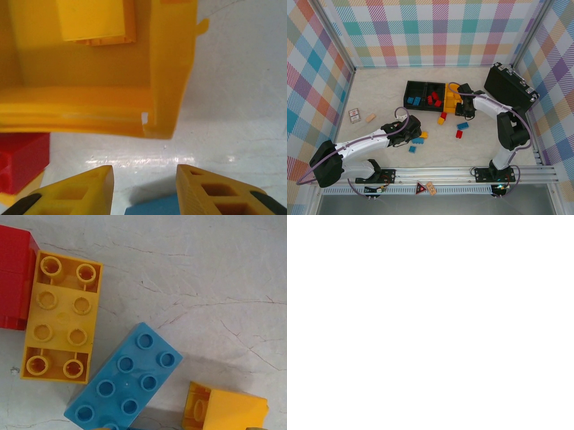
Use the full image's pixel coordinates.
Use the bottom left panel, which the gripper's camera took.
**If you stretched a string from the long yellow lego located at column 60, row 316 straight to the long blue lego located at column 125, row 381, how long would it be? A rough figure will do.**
Approximately 5 centimetres

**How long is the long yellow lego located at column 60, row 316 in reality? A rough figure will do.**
Approximately 6 centimetres

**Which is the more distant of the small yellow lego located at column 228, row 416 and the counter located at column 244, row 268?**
The counter

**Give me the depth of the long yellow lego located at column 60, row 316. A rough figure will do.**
Approximately 12 centimetres

